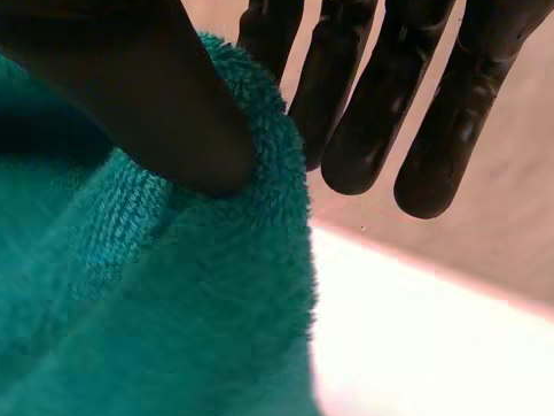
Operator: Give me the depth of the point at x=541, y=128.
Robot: The point at x=541, y=128 appears at a camera distance of 53.5 centimeters.
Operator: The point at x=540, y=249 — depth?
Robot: Looking through the camera, the point at x=540, y=249 is about 56.0 centimeters away.
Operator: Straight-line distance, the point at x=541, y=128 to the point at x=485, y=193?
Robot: The estimated distance from the point at x=485, y=193 to the point at x=541, y=128 is 10.3 centimeters.
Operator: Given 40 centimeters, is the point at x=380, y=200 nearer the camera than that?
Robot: No.
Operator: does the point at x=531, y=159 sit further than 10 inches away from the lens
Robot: Yes.
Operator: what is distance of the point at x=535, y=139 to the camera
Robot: The distance from the camera to the point at x=535, y=139 is 54.1 centimeters.
